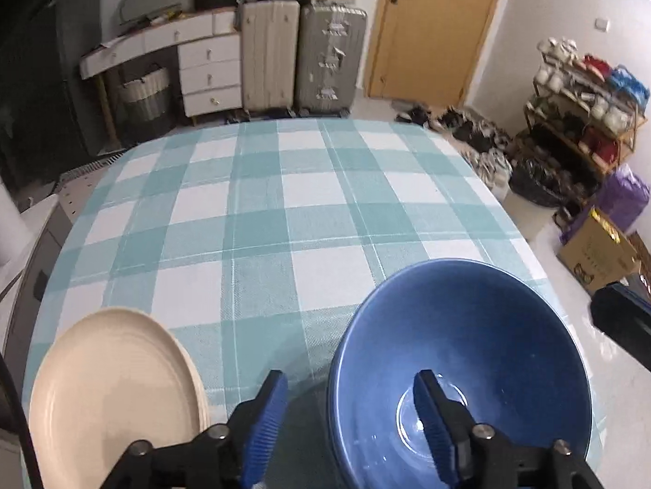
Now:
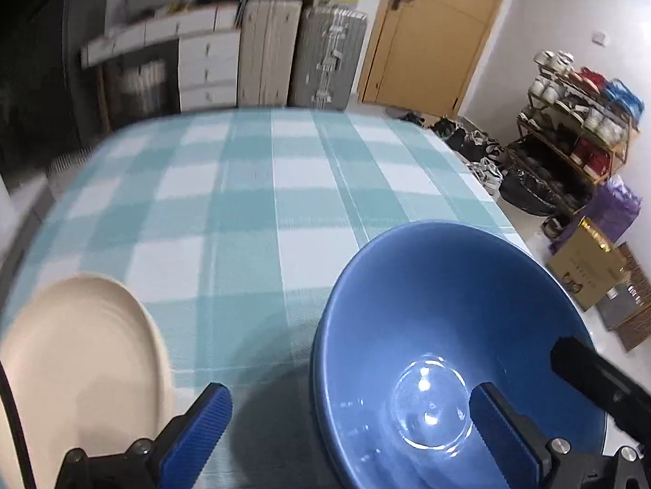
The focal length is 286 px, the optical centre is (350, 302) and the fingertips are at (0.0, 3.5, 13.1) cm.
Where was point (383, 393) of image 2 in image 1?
[392, 408]
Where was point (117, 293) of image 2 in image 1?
[145, 323]
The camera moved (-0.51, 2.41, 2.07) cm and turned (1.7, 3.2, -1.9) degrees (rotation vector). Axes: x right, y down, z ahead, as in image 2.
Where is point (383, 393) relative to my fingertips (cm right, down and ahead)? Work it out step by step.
Match in image 1: (392, 408)
Lens distortion: too large to triangulate
Depth ≈ 15.5 cm
Right of the camera ≈ 1.9 cm
Down from the camera ≈ 5.1 cm
Offset = (right, down, depth) − fingertips = (1.9, 5.1, 15.5) − (0.0, 3.5, 13.1) = (1.9, 1.6, 2.4) cm
Would the fingertips close on that exact spot? no
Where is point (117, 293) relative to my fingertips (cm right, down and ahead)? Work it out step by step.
Match in image 1: (145, 323)
Lens distortion: too large to triangulate
Depth ≈ 15.4 cm
Right of the camera ≈ -16.6 cm
Down from the camera ≈ -0.7 cm
Offset = (right, down, depth) − fingertips = (-16.6, -0.7, 15.4) − (0.0, 3.5, 13.1) = (-16.6, -4.2, 2.3) cm
Would the fingertips close on that exact spot? no
